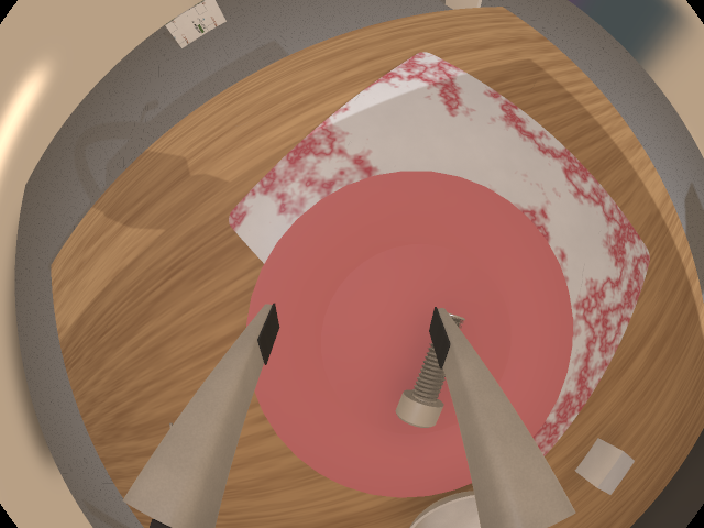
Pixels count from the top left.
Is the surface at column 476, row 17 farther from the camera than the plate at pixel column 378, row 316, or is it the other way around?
The surface at column 476, row 17
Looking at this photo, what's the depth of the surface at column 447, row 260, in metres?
0.20 m
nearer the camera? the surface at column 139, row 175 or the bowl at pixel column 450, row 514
The bowl at pixel column 450, row 514
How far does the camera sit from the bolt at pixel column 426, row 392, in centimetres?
16 cm
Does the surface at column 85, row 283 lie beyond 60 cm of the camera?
No
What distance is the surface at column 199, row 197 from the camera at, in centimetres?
23 cm
